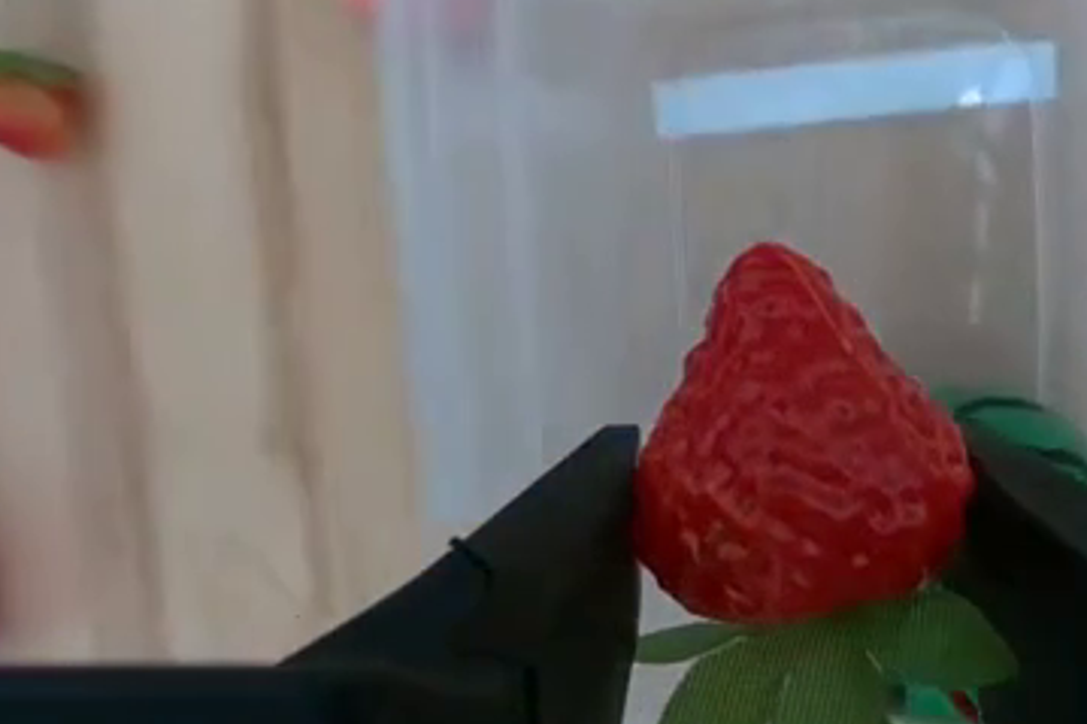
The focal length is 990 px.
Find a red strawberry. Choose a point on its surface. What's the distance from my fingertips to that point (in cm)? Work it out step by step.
Where the fingertips would meet: pixel (785, 464), depth ~ 10.9 cm
Red strawberry: pixel (803, 486), depth ~ 8.4 cm
Ahead = object depth - fingertip depth = 8.4 - 10.9 = -2.5 cm
Right of the fingertips ~ -0.1 cm
Down from the fingertips ~ -0.2 cm
Distance = sqrt(ahead**2 + right**2 + down**2) = sqrt((-2.5)**2 + (-0.1)**2 + (-0.2)**2) = 2.5 cm
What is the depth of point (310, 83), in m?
0.23
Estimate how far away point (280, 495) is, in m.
0.25
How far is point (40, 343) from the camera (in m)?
0.25
